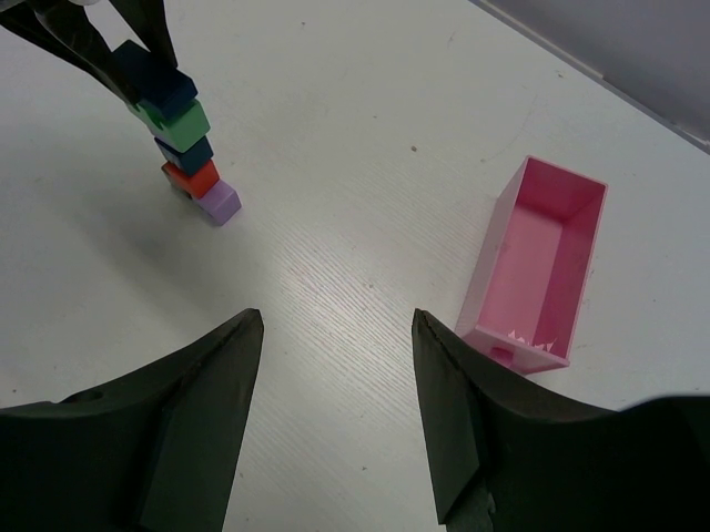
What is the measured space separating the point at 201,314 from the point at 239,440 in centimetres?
28.4

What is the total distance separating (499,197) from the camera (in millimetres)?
436

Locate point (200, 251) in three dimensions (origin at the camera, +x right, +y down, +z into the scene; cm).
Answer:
(-14.5, -2.0, 40.7)

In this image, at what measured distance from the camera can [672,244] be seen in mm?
436

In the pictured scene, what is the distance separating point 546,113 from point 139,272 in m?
0.46

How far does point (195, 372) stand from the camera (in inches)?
3.58

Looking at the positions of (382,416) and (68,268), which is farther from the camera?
(68,268)

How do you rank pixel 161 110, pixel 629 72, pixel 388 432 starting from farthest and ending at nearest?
pixel 629 72, pixel 388 432, pixel 161 110

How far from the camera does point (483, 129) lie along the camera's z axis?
18.46 inches

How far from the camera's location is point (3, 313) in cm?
37.9

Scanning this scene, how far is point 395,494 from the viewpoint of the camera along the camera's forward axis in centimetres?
34.8

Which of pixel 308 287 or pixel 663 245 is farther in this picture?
pixel 663 245

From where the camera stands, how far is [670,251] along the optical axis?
1.421ft

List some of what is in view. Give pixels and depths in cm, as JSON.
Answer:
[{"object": "pink rectangular tray", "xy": [487, 266], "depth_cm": 36.2}, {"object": "tower", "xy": [186, 155], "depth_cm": 34.2}, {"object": "lilac block", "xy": [222, 203], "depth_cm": 39.4}]

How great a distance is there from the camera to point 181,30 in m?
0.49

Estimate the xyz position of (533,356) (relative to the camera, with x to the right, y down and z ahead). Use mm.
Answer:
(133, 63, 325)

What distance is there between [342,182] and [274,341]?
17.2 cm

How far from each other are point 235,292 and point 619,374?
1.169ft
